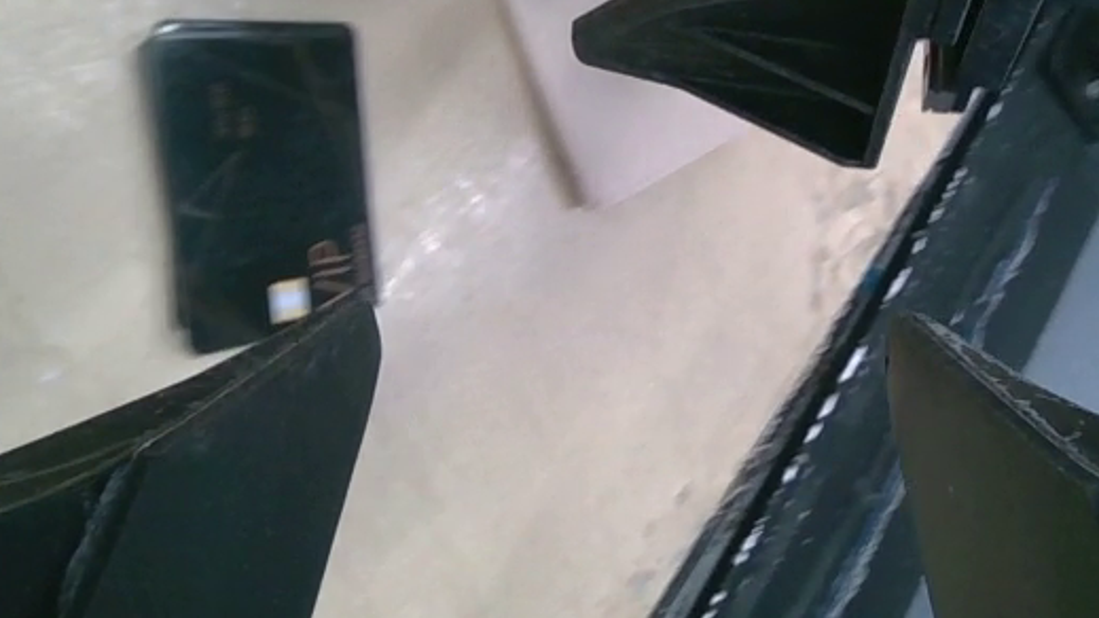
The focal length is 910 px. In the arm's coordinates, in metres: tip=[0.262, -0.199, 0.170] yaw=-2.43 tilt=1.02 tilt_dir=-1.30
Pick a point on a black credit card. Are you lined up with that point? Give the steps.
Black credit card: at (248, 79)
Going straight down, the gripper lands at: (356, 278)
Gap right in the image: about -0.031 m
Gap up in the image: about 0.057 m
Image right, in the arm's axes = (cos(yaw), sin(yaw)) = (cos(-2.43), sin(-2.43)) = (-0.757, -0.653)
Image up, in the arm's axes = (-sin(yaw), cos(yaw)) = (0.653, -0.757)
Move = gap right * image right + gap up * image up = -0.031 * (-0.757, -0.653) + 0.057 * (0.653, -0.757) = (0.061, -0.023) m
Target = tip + move = (0.262, -0.199) + (0.061, -0.023) = (0.323, -0.222) m
Distance to move = sqrt(0.061^2 + (-0.023)^2) = 0.065 m
Lined up (within 0.02 m)? 0.065 >= 0.02, so no
